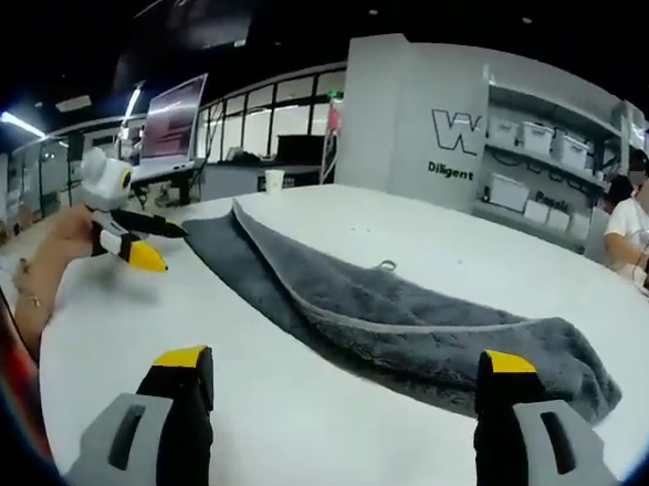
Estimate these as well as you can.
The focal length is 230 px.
**Question:** Which is nearer to us in this shot, the paper cup at (273, 180) or pixel (158, 155)? Format: JSON
**Answer:** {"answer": "pixel (158, 155)"}

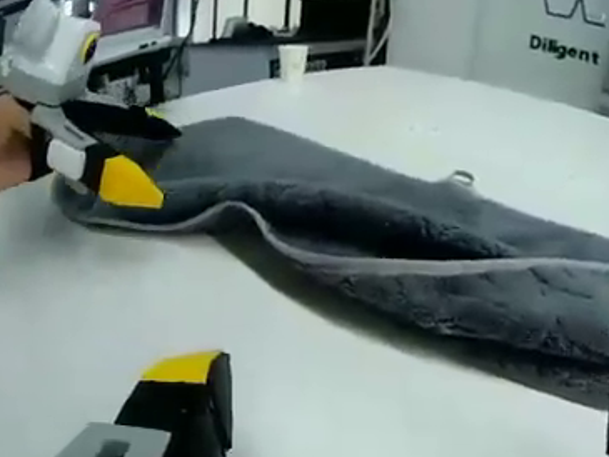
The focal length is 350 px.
**Question:** Which is nearer to us in this shot, the thick grey plush towel at (524, 286) or the glossy white round table at (409, 434)? Format: JSON
**Answer:** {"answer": "glossy white round table"}

